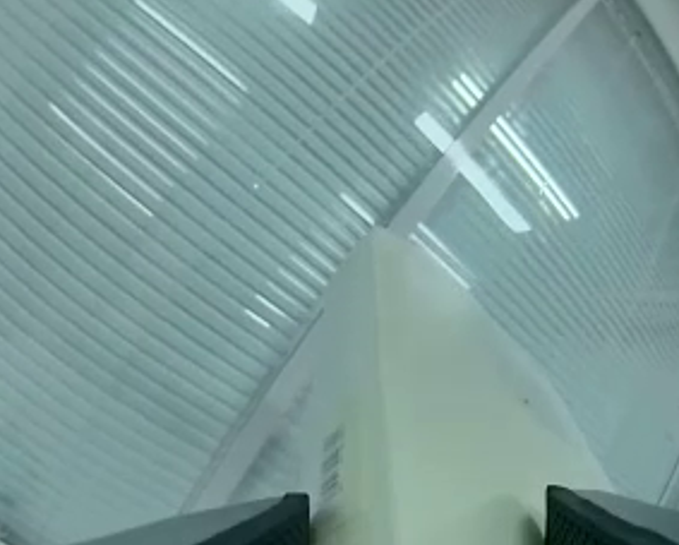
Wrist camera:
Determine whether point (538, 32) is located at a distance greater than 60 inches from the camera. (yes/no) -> no
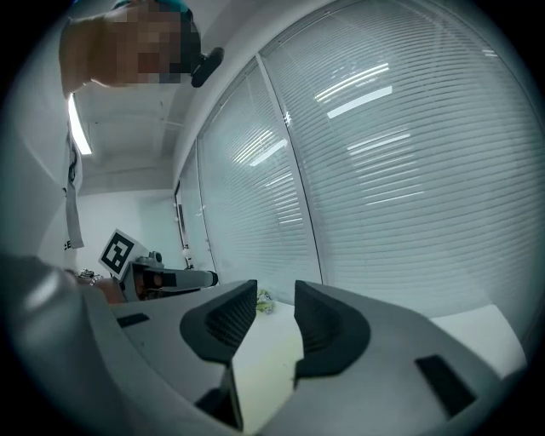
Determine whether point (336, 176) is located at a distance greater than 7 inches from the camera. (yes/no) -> yes
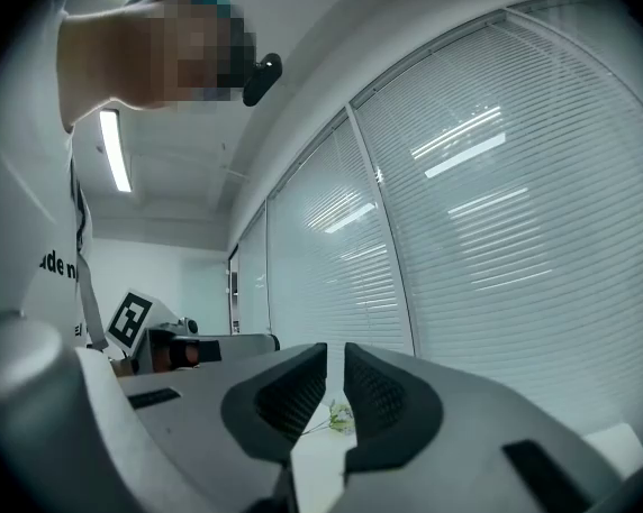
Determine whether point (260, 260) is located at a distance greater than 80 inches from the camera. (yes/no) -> no
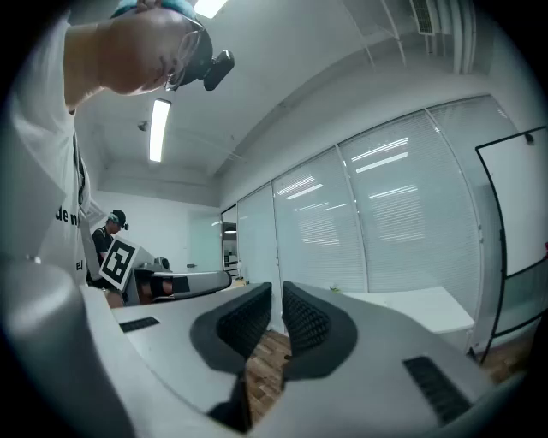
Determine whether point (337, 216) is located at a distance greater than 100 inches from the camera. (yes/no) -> no
